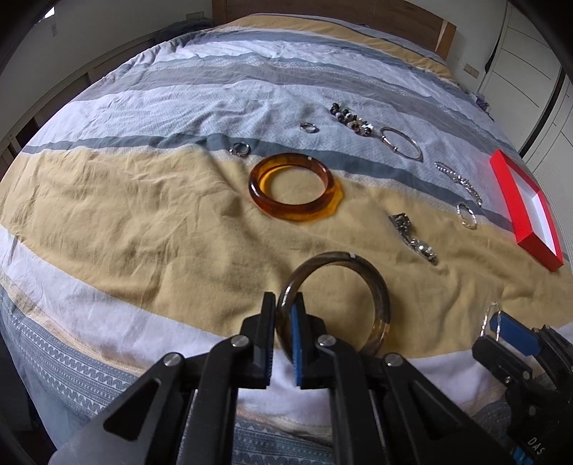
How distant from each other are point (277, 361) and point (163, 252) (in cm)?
11.3

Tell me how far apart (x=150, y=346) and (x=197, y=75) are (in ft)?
1.598

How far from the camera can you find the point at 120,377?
3.75 inches

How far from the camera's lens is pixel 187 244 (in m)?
0.152

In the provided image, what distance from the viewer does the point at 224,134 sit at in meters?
0.222

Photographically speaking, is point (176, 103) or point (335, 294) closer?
point (335, 294)

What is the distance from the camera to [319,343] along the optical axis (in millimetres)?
76

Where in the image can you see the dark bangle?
(375,292)

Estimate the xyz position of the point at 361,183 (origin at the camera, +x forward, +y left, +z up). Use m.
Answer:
(0.200, -0.076, 0.056)

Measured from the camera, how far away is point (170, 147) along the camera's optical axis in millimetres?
209

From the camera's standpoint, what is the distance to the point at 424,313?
5.42 inches

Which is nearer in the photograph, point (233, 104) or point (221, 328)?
point (221, 328)

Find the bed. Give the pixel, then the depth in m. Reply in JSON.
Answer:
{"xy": [125, 222], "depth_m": 0.161}

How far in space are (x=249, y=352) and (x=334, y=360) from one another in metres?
0.032

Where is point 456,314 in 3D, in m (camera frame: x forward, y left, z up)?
(0.138, -0.148, -0.063)

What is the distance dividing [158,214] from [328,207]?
14.5cm

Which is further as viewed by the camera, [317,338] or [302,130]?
[302,130]

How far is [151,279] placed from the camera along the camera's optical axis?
0.142m

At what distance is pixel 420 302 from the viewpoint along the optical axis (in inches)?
5.56
